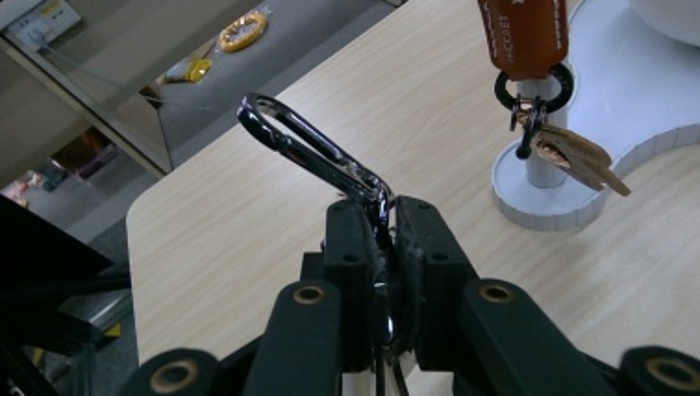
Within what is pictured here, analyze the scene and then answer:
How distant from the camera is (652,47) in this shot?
0.240 m

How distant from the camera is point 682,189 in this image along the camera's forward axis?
0.656 feet

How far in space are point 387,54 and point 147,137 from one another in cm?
147.8

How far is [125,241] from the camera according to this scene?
1.450 metres

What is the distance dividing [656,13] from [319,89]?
25.1 centimetres

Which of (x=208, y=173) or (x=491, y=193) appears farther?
(x=208, y=173)

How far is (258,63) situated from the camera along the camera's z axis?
1861 mm

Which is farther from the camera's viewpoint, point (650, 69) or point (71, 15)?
point (71, 15)

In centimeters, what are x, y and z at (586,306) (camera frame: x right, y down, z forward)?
(11.0, 5.1, 18.7)

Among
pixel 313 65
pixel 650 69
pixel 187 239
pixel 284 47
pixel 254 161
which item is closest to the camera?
pixel 650 69

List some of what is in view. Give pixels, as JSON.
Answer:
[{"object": "carabiner clip", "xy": [312, 150]}]

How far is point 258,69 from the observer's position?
6.000 feet

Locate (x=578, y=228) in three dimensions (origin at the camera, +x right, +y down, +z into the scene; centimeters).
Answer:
(11.9, 1.6, 20.9)

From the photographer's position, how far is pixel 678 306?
17.3 cm

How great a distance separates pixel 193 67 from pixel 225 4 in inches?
34.67

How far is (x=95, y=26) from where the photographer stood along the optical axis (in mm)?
1195

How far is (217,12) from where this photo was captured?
1311mm

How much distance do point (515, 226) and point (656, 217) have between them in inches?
2.54
